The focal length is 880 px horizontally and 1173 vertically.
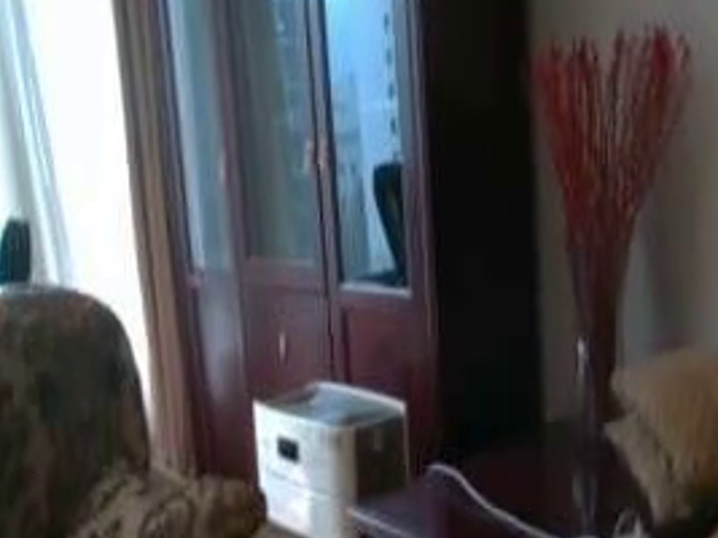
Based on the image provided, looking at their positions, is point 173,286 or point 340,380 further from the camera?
point 173,286

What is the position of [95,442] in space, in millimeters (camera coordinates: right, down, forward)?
(-452, 226, 1516)

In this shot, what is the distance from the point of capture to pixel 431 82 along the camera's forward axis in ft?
7.608

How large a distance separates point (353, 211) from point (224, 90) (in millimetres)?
740

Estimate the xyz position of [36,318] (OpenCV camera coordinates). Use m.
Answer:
(-0.541, 0.066, 1.506)

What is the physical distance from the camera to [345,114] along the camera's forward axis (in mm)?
2609

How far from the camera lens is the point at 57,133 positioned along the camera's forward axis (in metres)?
3.515

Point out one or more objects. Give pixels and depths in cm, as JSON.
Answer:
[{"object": "dark cabinet", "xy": [297, 138], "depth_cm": 284.7}]

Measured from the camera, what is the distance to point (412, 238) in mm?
2377

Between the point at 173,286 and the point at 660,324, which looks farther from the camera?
the point at 173,286

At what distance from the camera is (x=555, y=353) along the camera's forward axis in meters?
2.580

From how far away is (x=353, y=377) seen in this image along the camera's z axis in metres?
2.662

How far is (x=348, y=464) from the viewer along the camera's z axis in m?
2.107

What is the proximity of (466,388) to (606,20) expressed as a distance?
82.7cm

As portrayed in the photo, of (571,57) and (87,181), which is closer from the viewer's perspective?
(571,57)

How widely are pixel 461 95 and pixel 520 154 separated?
0.259 m

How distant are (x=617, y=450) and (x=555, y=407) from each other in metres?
0.627

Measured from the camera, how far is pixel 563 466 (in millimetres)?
2060
